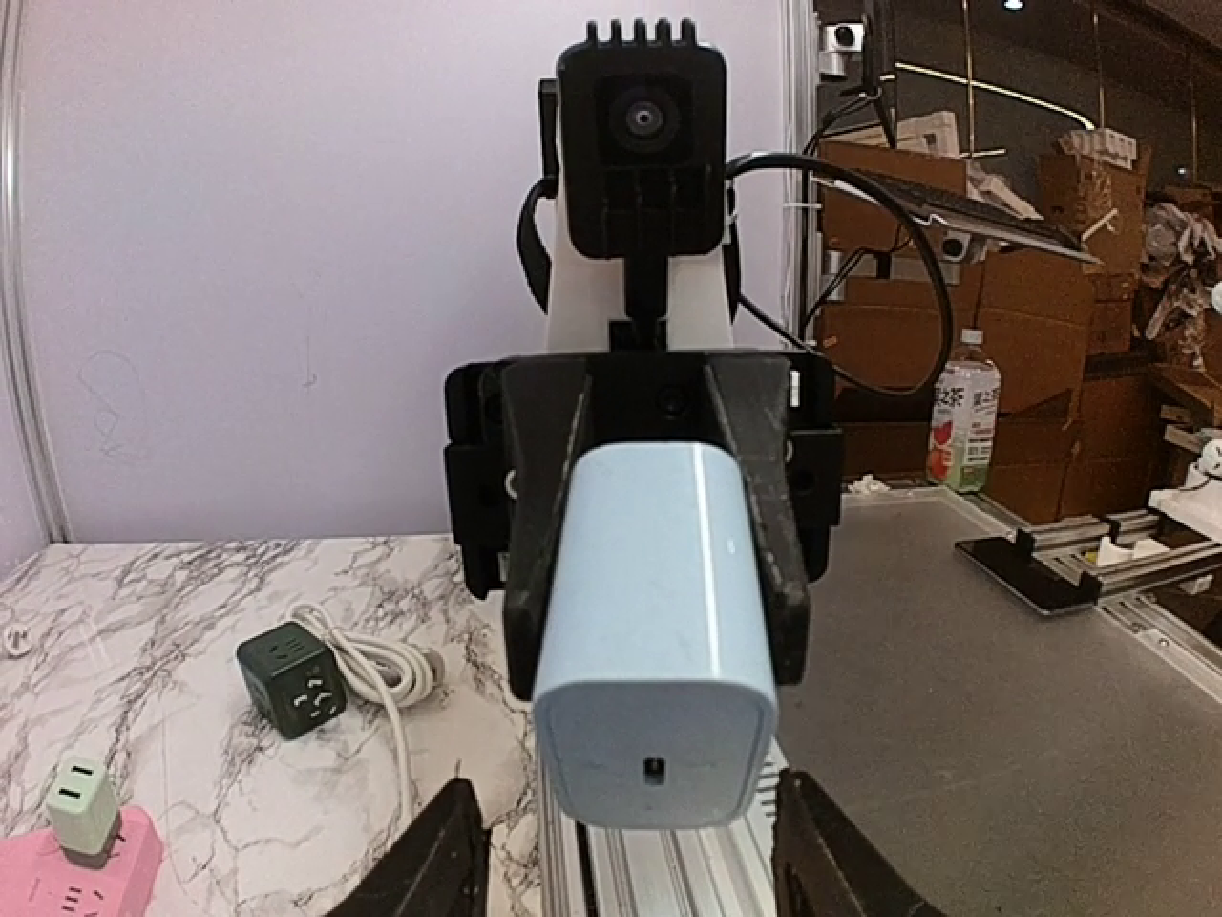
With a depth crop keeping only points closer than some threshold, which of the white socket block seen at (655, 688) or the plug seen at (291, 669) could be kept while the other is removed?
the white socket block
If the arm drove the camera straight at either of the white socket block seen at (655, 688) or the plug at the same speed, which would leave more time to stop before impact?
the plug
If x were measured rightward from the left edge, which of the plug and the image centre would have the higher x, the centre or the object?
the centre
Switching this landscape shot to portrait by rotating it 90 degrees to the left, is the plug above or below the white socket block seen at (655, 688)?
below
